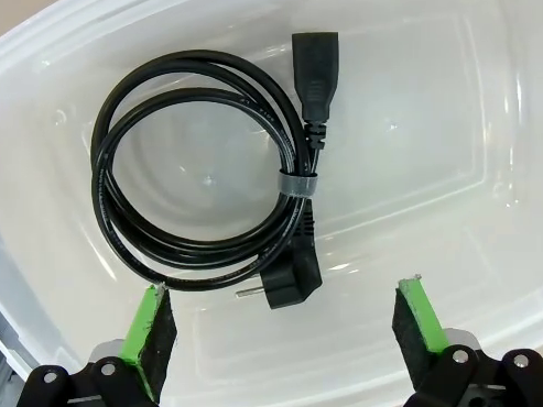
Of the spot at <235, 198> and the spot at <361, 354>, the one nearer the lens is the spot at <361, 354>.
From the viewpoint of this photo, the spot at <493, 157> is 239mm away.
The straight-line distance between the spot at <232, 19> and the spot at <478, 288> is 206mm.
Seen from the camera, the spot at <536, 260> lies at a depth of 206mm.
